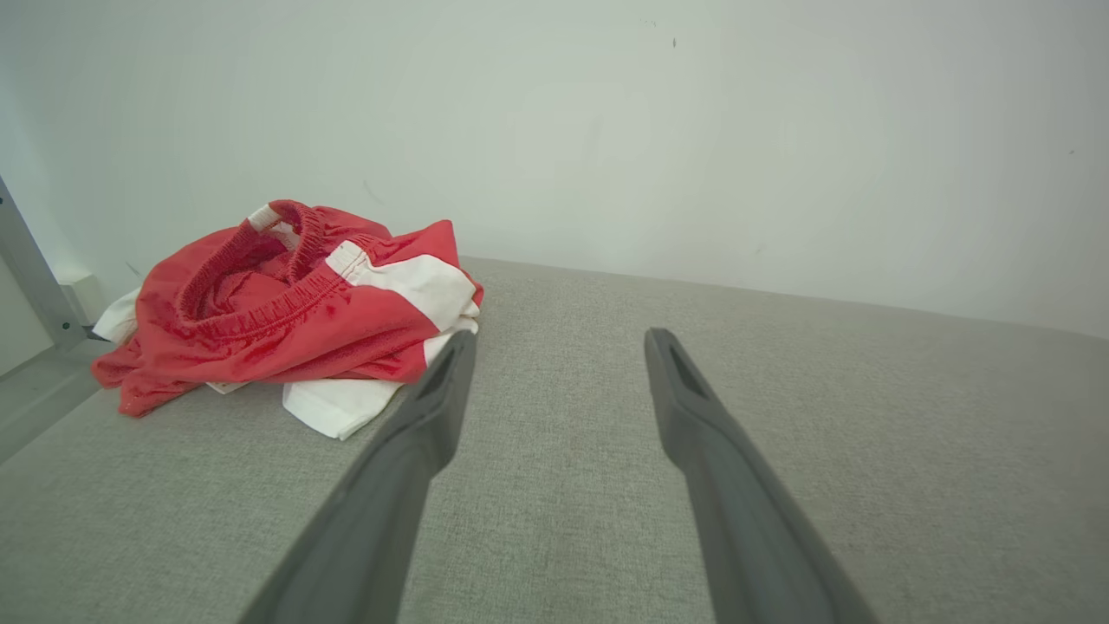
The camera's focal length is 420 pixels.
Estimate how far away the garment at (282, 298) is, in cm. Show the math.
Real span ≈ 20.9 cm
Endpoints: (134, 318), (469, 274)
Apparent span = √((469 − 134)² + (318 − 274)²) = 338 px
Depth = focal length × real span ÷ apparent span = 420 × 20.9 ÷ 338 = 26.0 cm
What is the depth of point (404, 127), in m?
0.582
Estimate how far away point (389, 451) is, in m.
0.074
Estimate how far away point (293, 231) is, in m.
0.333
